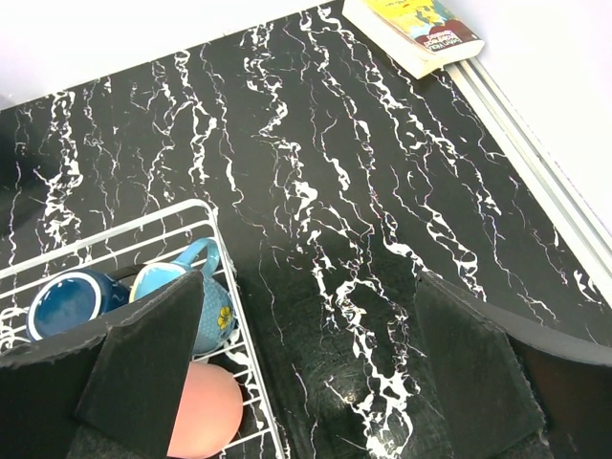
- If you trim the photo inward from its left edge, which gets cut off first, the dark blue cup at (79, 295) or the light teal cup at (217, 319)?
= the dark blue cup
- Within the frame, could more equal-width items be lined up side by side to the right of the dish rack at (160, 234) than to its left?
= yes
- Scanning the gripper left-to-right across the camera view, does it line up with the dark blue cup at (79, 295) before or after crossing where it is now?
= before
